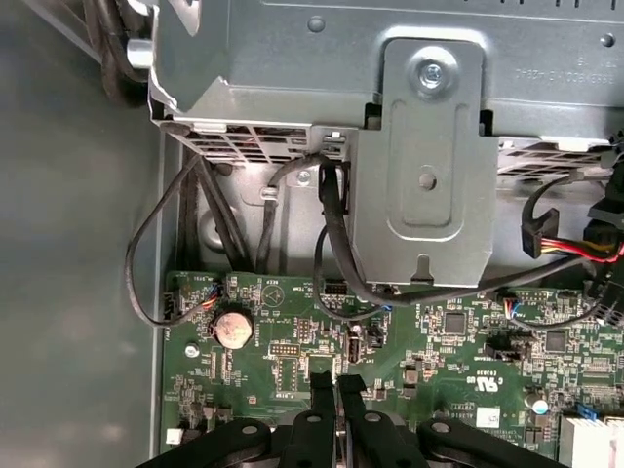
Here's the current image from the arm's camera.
Operator: Does pixel (65, 341) appear deeper in the image than pixel (289, 363)?
Robot: No
Operator: Find which of pixel (60, 188) and pixel (507, 347) lies farther from the camera.
Robot: Pixel (507, 347)
Operator: Distance from camera: which is greater, pixel (239, 75) or pixel (515, 161)?
Robot: Pixel (515, 161)
Operator: What's the depth of pixel (517, 112) in this frame? Answer in mm.
Robot: Approximately 133 millimeters
Operator: Please estimate how far pixel (60, 188) lies from pixel (289, 363). Answer in mm.
Robot: Approximately 143 millimeters
